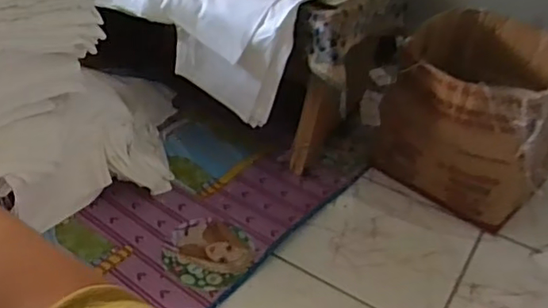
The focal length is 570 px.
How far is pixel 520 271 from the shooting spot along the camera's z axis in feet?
3.573

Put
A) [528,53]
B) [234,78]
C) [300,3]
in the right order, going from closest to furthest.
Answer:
[300,3]
[234,78]
[528,53]

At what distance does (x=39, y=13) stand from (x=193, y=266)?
492 millimetres

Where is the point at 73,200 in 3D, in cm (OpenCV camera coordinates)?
(-37.5, 8.8, 102.9)

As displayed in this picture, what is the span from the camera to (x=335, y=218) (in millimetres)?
1128

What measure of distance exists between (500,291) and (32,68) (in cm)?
86.3

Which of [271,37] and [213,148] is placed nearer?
[271,37]

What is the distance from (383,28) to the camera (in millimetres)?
1328

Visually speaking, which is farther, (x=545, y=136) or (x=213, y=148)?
(x=213, y=148)

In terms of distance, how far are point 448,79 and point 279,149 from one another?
38.9 centimetres

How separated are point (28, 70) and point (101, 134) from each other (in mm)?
222

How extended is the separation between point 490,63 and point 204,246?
2.356ft

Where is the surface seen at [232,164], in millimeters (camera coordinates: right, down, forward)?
(-90, 22, 1215)

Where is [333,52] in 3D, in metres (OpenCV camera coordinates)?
(0.098, -0.173, 0.987)

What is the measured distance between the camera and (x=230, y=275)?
3.180 feet

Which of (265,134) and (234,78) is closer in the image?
(234,78)

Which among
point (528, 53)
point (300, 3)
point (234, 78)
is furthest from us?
point (528, 53)

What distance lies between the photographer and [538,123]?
1.010 m

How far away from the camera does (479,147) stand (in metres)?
1.048

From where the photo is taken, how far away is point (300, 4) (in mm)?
996

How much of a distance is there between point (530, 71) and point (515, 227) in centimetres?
32.2

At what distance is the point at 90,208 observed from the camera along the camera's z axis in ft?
3.472

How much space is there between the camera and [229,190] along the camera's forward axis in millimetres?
1136
